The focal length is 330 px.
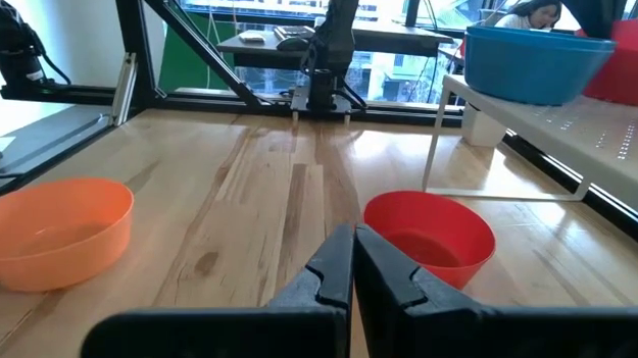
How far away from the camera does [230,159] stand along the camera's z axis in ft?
1.632

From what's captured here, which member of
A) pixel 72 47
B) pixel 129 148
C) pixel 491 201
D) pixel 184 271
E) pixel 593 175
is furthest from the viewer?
pixel 72 47

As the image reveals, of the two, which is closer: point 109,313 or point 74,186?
point 109,313

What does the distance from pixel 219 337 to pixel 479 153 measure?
2.050 ft

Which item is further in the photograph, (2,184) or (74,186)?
(2,184)

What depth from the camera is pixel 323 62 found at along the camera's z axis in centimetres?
63.1

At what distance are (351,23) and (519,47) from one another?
0.386 m

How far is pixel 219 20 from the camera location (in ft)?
9.986

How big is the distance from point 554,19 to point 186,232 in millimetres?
2684

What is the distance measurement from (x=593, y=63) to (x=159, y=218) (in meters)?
0.420

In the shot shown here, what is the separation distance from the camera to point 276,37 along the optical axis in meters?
1.348

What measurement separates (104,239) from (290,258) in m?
0.156

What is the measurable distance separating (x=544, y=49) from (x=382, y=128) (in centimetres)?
41.5

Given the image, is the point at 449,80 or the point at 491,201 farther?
the point at 491,201

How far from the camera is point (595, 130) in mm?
225

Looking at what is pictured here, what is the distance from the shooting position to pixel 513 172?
20.40 inches

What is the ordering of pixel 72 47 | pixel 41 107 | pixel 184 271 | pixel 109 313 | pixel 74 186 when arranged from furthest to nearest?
1. pixel 72 47
2. pixel 41 107
3. pixel 74 186
4. pixel 184 271
5. pixel 109 313

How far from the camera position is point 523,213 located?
41.6cm

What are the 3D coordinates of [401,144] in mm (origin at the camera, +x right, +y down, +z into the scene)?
(150, -63, 601)

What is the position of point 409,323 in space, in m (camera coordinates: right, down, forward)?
(0.015, 0.025, 0.056)

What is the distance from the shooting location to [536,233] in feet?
1.242

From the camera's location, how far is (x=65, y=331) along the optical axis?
235 mm

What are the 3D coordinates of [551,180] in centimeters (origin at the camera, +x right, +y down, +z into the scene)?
(36.0, 0.2, 50.4)
